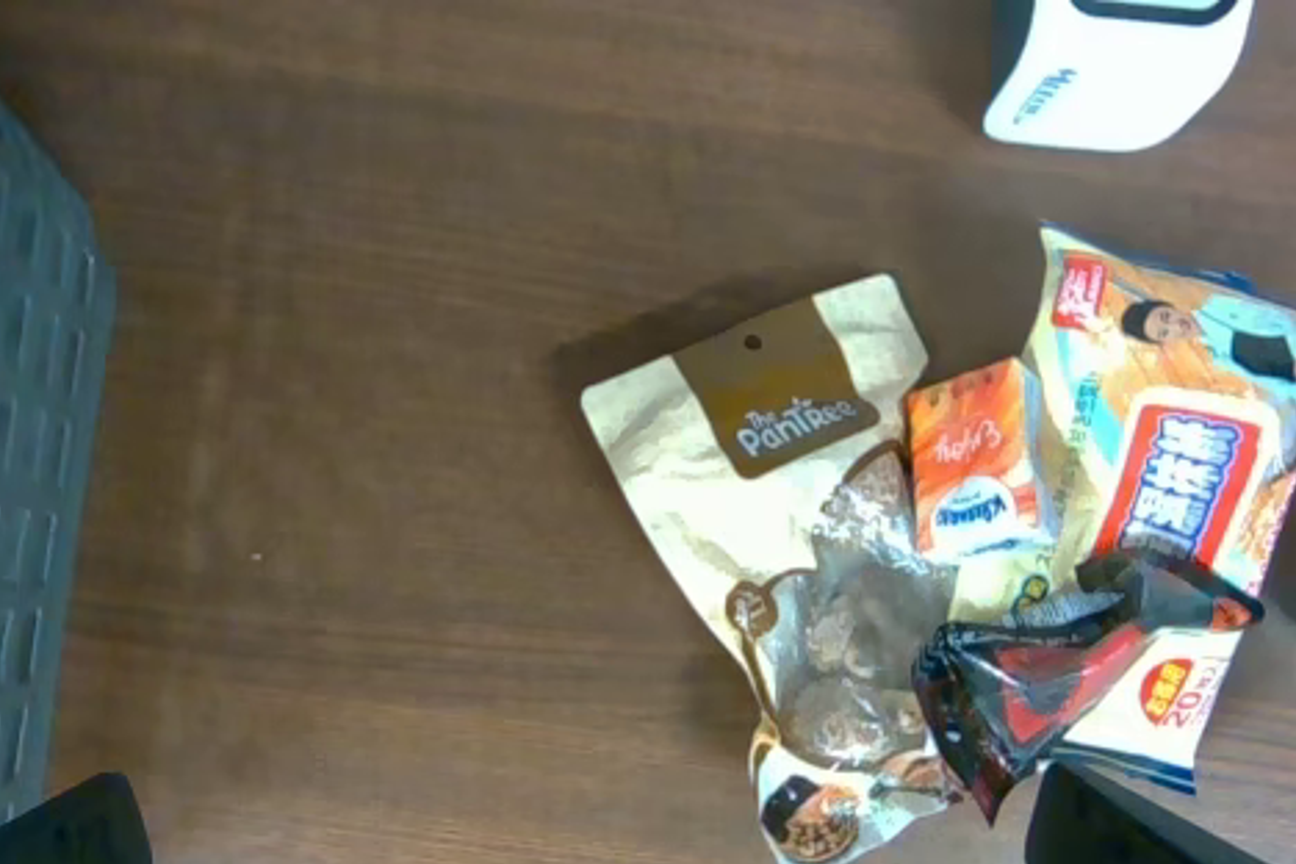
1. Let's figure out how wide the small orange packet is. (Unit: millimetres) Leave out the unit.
47
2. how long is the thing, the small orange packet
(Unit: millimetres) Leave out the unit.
73
